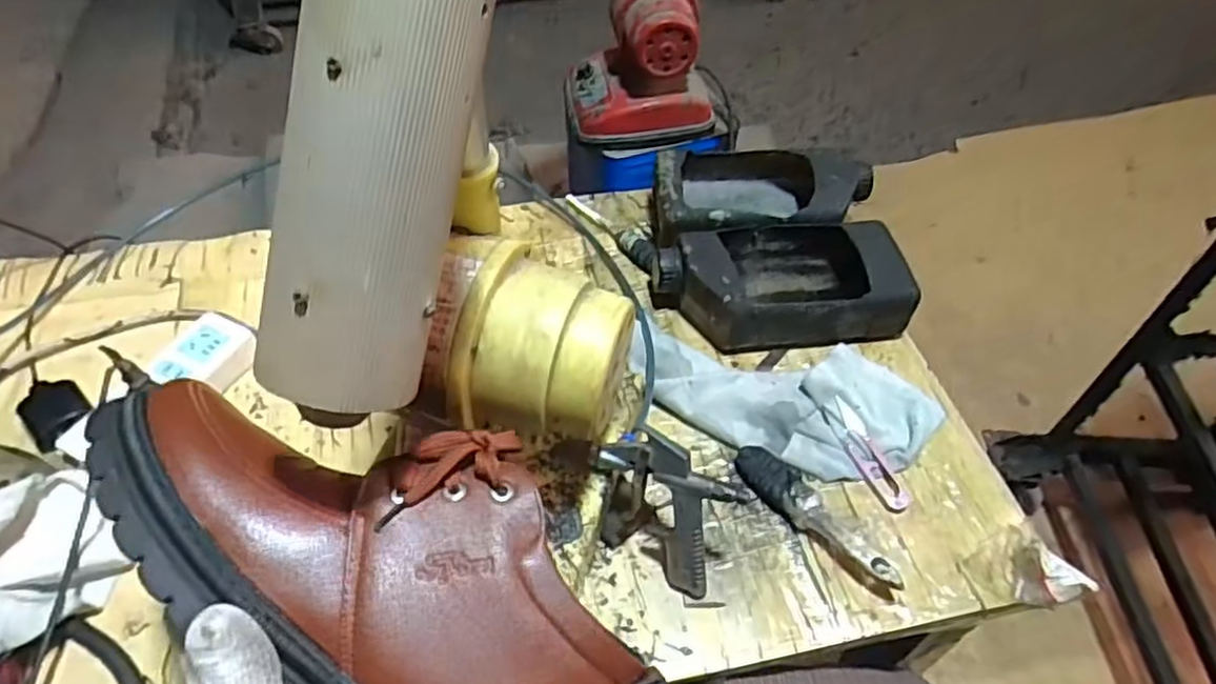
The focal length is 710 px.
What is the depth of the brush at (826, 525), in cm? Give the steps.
Opposite edges: (745, 446), (889, 587)
Real span across the view ≈ 15.4 cm
Span in pixels = √((889 - 745)² + (587 - 446)²) = 202 px
Distance = focal length × real span / span in pixels = 710 × 15.4 / 202 = 54.1 cm
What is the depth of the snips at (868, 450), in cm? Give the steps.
Opposite edges: (832, 401), (903, 511)
Real span across the view ≈ 10.9 cm
Span in pixels = √((903 - 832)² + (511 - 401)²) = 131 px
Distance = focal length × real span / span in pixels = 710 × 10.9 / 131 = 59.1 cm
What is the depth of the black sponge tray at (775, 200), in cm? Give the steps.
Opposite edges: (652, 193), (871, 191)
Real span across the view ≈ 22.9 cm
Span in pixels = √((871 - 652)² + (193 - 191)²) = 219 px
Distance = focal length × real span / span in pixels = 710 × 22.9 / 219 = 74.2 cm
